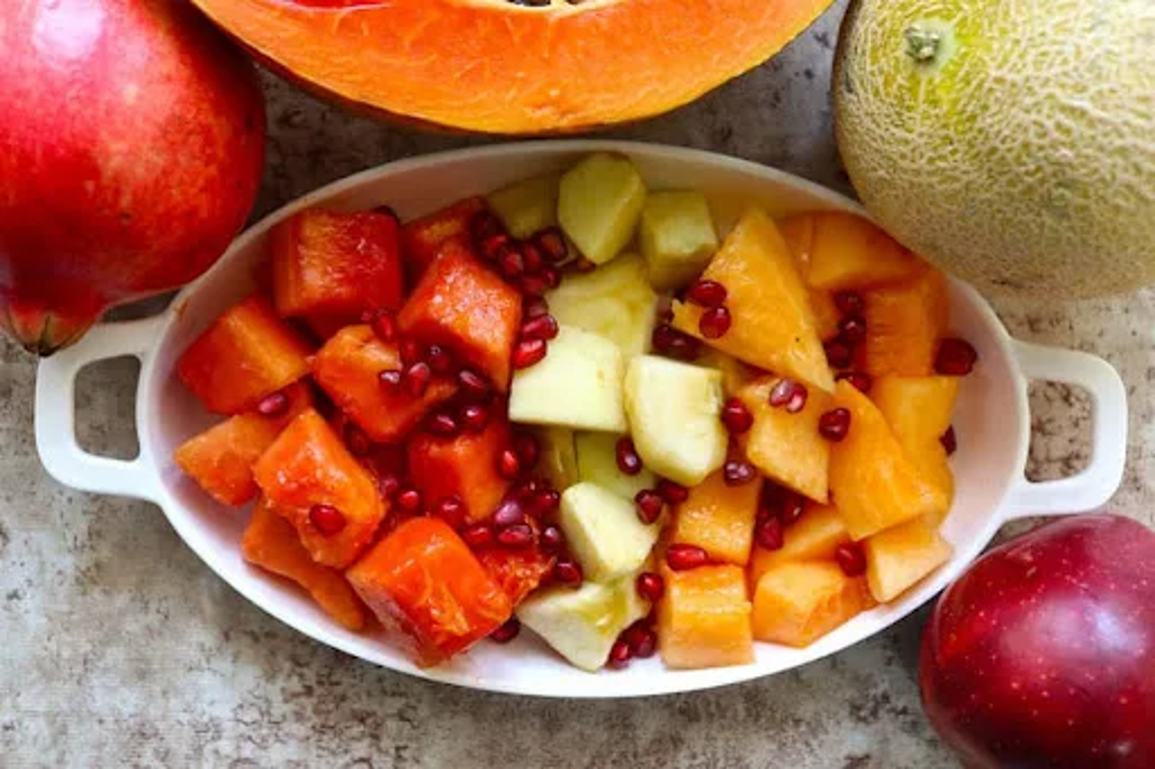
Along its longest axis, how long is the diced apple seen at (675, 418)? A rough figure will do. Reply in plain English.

around 3 cm

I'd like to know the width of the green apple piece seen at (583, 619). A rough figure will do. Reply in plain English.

It measures about 2 cm.

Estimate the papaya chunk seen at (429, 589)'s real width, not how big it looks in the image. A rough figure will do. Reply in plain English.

4 cm, roughly.

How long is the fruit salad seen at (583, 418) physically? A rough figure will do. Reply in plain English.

Around 19 cm, longest side.

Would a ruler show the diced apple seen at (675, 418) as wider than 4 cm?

no

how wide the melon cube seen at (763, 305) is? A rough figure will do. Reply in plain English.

Close to 3 cm.

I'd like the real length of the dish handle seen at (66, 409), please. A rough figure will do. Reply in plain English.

It's 4 cm long.

